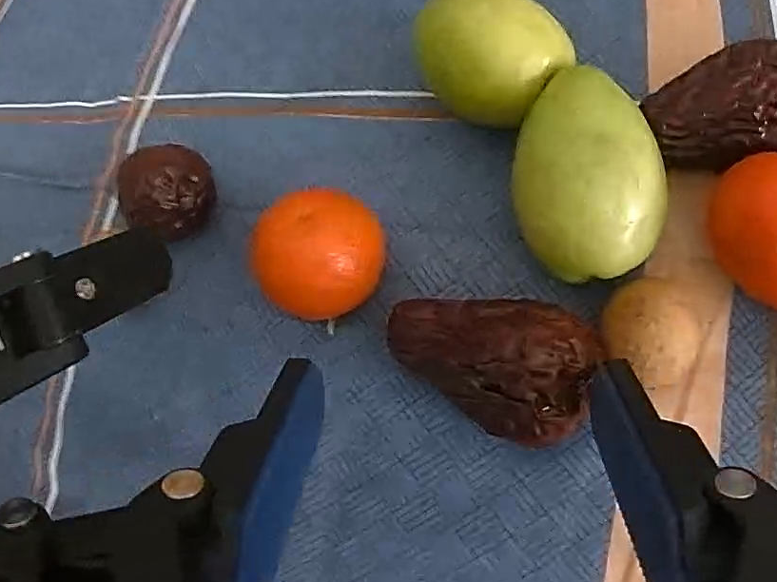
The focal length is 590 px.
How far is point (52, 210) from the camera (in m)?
0.213
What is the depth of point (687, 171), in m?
0.160
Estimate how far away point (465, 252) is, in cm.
16.7
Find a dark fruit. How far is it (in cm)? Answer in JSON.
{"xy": [514, 364], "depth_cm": 12.8}
